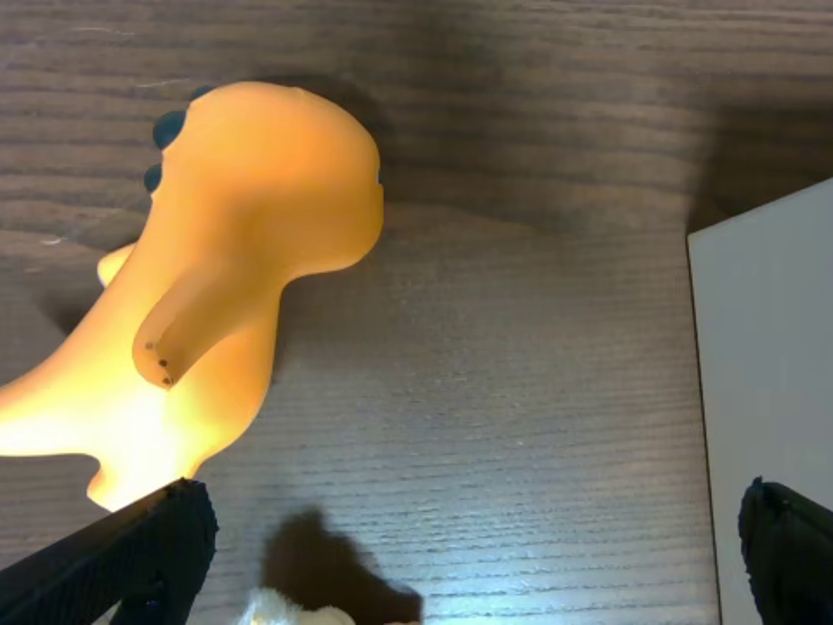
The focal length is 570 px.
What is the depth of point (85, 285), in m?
0.211
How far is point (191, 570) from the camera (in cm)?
8.9
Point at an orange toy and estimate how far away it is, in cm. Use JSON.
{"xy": [163, 327], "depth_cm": 13.5}
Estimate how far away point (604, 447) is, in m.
0.227
